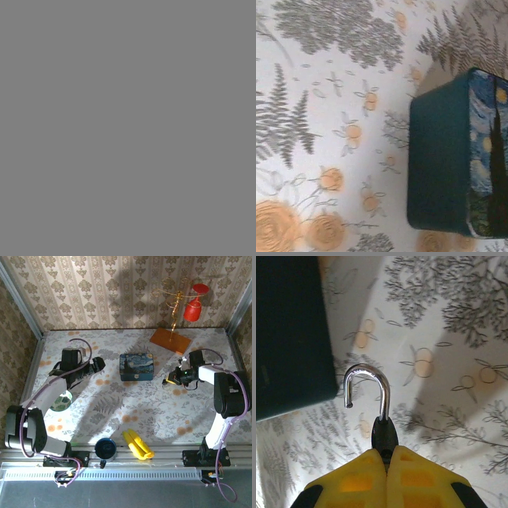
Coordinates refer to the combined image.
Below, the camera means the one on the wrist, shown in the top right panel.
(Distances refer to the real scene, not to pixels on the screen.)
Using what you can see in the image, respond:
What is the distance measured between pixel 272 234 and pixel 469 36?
30.1 cm

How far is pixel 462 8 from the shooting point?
1.212ft

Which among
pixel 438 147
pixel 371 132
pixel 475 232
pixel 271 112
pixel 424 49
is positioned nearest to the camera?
pixel 475 232

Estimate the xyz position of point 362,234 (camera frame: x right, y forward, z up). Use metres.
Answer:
(-0.016, 0.236, -0.087)

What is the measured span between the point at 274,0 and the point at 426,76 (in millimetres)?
153

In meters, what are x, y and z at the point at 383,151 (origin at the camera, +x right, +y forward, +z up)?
(0.002, 0.265, -0.022)

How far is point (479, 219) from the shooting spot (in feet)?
0.67

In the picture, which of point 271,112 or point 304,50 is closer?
point 271,112

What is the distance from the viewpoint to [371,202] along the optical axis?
247mm

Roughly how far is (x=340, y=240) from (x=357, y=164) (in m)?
0.06

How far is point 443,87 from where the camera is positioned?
0.824 ft

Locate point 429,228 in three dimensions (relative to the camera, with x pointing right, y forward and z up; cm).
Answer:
(3.9, 23.9, -8.3)

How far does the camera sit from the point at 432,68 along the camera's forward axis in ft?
1.05

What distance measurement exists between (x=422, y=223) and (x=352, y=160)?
0.08m

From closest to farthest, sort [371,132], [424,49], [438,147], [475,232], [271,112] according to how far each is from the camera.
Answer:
1. [475,232]
2. [271,112]
3. [438,147]
4. [371,132]
5. [424,49]

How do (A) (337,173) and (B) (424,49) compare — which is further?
(B) (424,49)

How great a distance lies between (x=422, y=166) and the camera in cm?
25.6

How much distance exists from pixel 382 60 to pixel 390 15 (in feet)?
0.17

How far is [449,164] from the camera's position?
0.23m

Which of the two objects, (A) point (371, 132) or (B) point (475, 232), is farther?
(A) point (371, 132)

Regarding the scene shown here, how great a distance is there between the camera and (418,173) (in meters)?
0.26

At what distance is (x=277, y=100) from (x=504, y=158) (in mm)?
178

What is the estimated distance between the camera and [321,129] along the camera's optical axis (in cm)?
23.9
